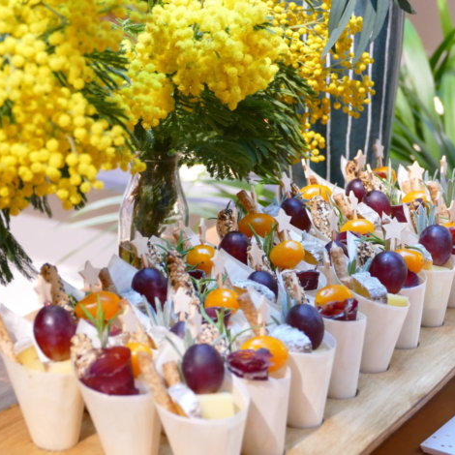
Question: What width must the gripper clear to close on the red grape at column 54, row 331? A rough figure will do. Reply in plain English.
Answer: roughly 1 inch

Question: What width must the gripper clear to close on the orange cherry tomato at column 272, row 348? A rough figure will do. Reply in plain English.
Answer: roughly 1 inch

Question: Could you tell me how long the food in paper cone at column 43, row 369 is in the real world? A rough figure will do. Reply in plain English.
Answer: It comes to about 4 inches.

